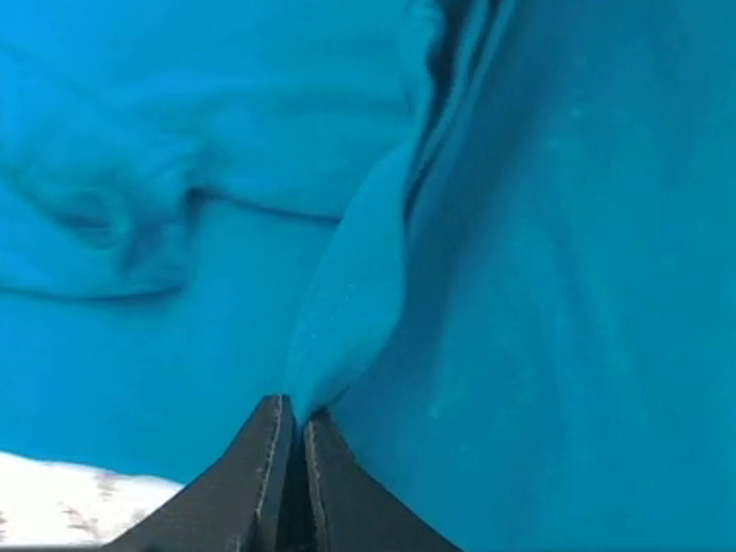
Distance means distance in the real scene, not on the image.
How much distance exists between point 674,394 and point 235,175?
0.137 m

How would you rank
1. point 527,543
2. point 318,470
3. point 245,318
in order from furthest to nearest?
1. point 245,318
2. point 527,543
3. point 318,470

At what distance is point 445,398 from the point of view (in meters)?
0.201

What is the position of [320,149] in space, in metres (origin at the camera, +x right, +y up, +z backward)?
(-0.015, 0.037, -0.232)

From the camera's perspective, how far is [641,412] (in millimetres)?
197

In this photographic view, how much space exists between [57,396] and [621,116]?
0.186 m

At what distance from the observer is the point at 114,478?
23.0cm

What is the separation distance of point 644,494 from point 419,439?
5.7 centimetres

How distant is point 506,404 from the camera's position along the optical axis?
20.0 centimetres

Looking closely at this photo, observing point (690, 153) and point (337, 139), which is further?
point (337, 139)

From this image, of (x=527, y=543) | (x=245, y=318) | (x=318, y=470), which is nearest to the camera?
(x=318, y=470)

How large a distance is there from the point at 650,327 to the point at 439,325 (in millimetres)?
53

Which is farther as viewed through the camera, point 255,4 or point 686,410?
point 255,4

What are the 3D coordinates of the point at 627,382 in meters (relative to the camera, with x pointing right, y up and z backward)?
(0.065, -0.027, -0.199)

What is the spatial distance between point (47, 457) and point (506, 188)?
0.531 feet

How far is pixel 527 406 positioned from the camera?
0.656 feet

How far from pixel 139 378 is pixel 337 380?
0.116 metres

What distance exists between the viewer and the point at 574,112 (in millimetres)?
213

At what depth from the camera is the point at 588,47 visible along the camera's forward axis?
0.215 m

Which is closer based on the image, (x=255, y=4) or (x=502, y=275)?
(x=502, y=275)

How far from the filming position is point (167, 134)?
0.789 feet

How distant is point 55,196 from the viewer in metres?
0.233

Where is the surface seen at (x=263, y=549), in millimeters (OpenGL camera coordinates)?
(-11, -28, -77)
